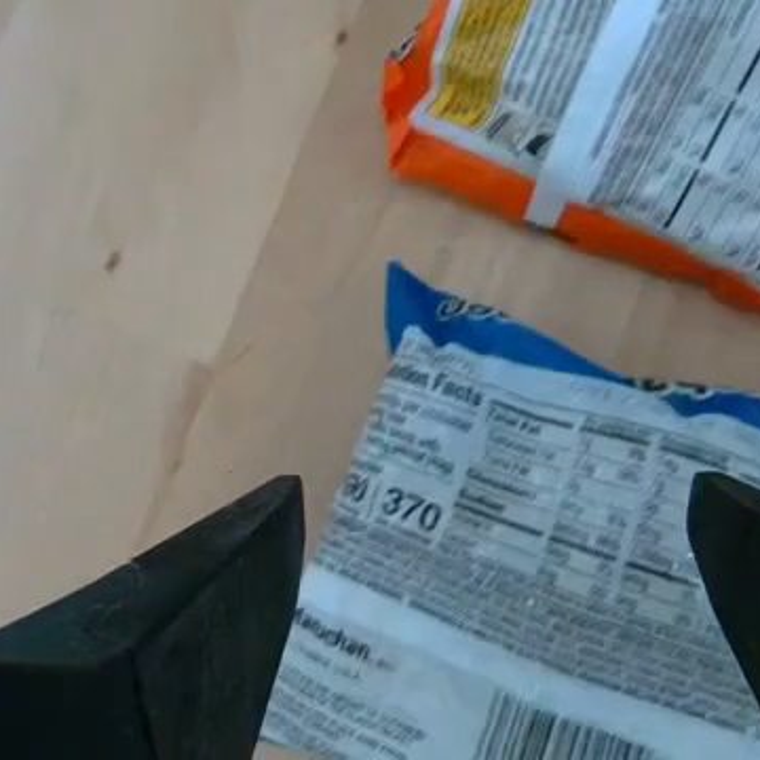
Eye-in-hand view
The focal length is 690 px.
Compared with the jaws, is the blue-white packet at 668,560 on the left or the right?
Right
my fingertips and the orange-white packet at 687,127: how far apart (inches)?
Approximately 3.5 in
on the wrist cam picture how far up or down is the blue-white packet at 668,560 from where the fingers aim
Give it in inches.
Down: 0.6 in
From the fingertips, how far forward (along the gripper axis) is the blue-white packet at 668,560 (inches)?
Approximately 0.3 in
